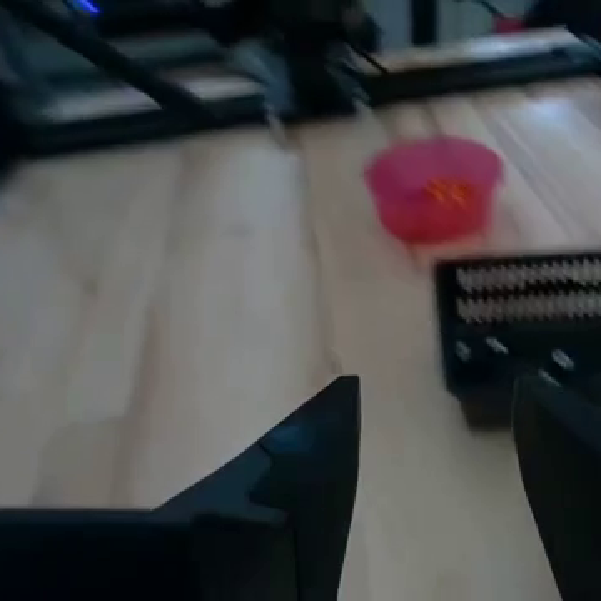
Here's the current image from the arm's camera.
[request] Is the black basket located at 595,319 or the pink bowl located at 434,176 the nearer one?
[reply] black basket
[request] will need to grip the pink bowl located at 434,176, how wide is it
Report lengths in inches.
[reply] 4
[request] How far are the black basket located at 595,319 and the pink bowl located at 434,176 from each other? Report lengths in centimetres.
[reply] 21
